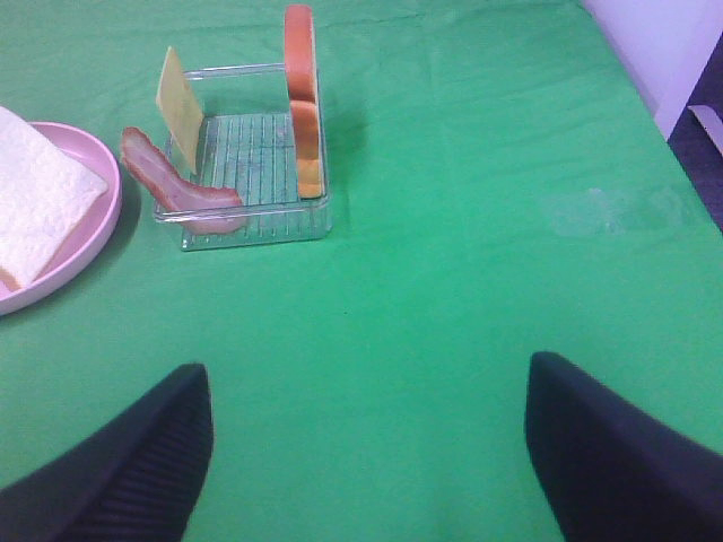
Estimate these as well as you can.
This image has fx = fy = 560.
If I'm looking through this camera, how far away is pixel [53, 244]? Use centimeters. 43.2 cm.
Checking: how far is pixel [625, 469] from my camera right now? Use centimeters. 8.2 cm.
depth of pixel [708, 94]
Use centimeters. 154.7 cm.
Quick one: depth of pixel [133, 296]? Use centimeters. 43.0 cm.
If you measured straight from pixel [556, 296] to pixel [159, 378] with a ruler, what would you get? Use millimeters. 288 mm.
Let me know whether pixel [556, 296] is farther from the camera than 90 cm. No.
